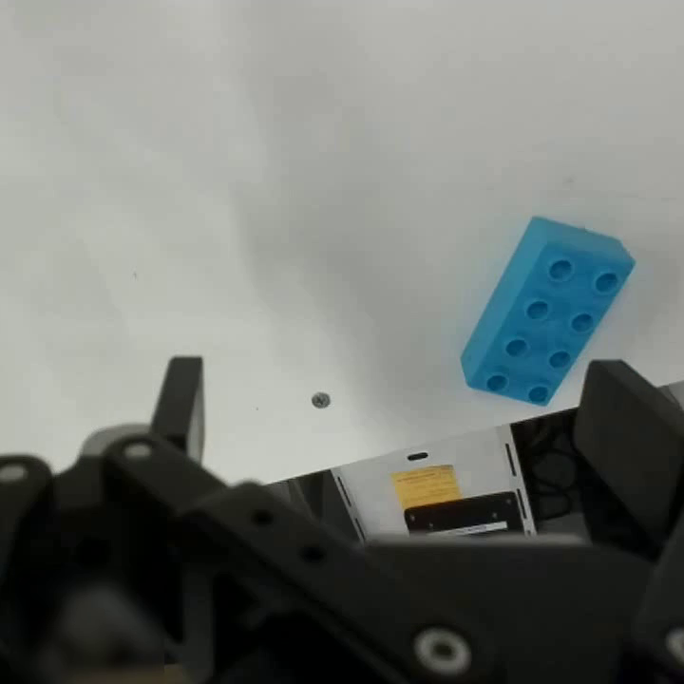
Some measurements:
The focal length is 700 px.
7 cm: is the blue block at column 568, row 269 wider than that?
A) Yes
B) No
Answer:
B) No
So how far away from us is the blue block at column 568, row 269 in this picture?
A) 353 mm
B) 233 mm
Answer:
B) 233 mm
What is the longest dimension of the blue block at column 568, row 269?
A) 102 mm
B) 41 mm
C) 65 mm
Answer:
C) 65 mm
